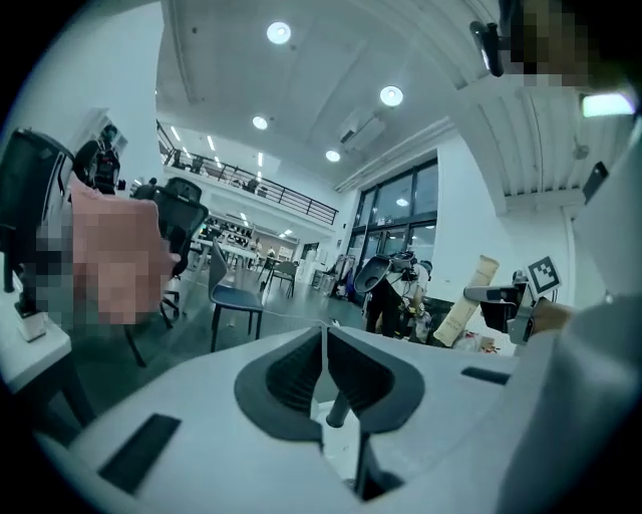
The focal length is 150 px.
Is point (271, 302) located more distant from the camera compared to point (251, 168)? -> Nope
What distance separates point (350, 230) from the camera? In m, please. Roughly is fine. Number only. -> 5.8
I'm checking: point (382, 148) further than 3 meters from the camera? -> Yep
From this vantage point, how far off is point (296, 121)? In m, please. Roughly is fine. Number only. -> 4.3
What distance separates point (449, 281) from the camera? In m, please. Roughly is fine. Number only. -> 2.1
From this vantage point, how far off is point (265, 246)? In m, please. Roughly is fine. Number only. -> 6.3
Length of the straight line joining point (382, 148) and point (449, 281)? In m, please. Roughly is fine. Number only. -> 4.7
